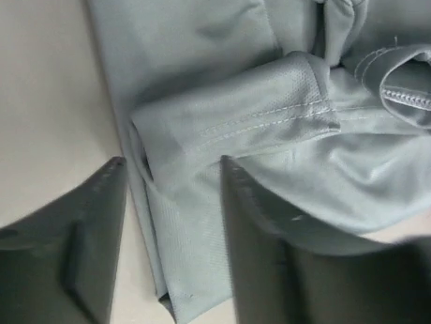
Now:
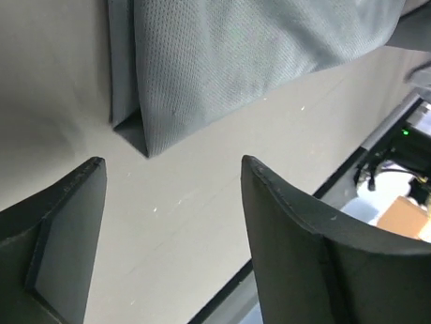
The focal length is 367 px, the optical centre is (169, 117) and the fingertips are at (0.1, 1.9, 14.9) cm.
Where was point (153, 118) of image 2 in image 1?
[177, 297]
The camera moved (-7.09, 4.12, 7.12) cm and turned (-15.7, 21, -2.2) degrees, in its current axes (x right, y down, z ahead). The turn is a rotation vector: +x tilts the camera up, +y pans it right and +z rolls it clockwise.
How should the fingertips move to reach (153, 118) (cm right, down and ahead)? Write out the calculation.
Same point in image 1: (177, 297)
Lens distortion: small
Without the rotation = (177, 297) rotated by (15.7, -21, 2.2) degrees = (37, 188)
Parallax in x = 37 - 153 = -116 px
Pixels from centre = 37 - 169 = -132 px
Depth = (focal length × move right - pixels from centre × move ahead) / parallax = (367 × (-7.09) - (-132) × 7.12) / (-116) = (-2602.03 - (-939.84)) / (-116) = -1662.19 / (-116) = 14.3 cm
Right of the camera = (x - centre x) × depth / focal length = (153 - 169) × 14.3 / 367 = -0.6 cm
Down from the camera = (y - centre y) × depth / focal length = (118 - 117) × 14.3 / 367 = 0.0 cm
Offset = (right, down, depth) - fingertips = (-0.6, 0.0, 14.3) - (0.1, 1.9, 14.9) = (-0.7, -1.9, -0.6) cm
Would the fingertips close on that exact spot? maybe
